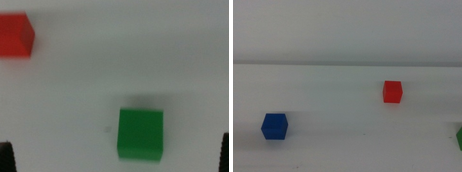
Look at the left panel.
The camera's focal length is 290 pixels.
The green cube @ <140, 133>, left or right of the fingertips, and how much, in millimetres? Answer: 30 millimetres to the right
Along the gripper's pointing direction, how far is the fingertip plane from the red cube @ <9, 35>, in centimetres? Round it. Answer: Approximately 29 centimetres
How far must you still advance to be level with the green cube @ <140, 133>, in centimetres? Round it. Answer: Approximately 17 centimetres
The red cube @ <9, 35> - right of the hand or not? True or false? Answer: False
